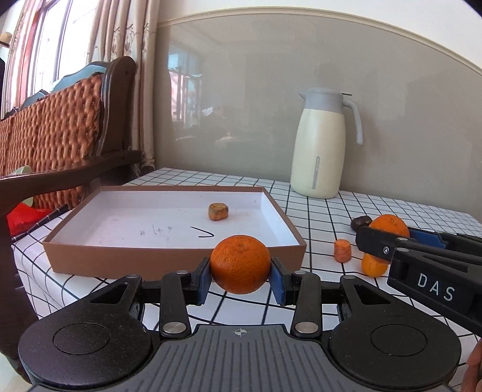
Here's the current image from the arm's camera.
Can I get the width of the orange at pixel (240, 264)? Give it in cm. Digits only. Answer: 3.6
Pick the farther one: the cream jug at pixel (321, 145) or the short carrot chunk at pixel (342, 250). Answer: cream jug
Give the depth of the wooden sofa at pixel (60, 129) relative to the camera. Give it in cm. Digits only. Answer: 57.7
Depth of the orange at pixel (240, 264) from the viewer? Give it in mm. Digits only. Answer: 124
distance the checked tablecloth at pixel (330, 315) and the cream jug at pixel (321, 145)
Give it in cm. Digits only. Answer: 38.8
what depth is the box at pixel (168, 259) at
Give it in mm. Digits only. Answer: 224
